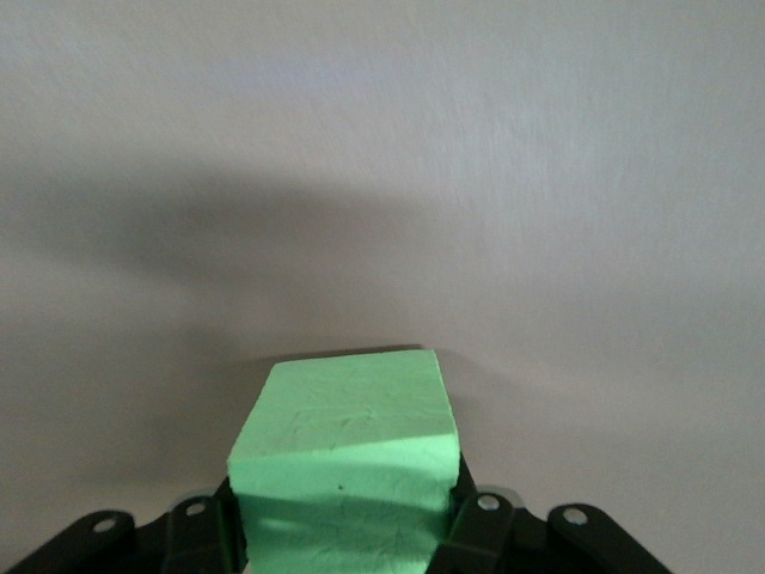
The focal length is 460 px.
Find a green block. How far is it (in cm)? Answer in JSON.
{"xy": [343, 460], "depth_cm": 11.6}
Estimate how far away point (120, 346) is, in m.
0.170
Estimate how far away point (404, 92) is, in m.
0.153
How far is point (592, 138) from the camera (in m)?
0.158
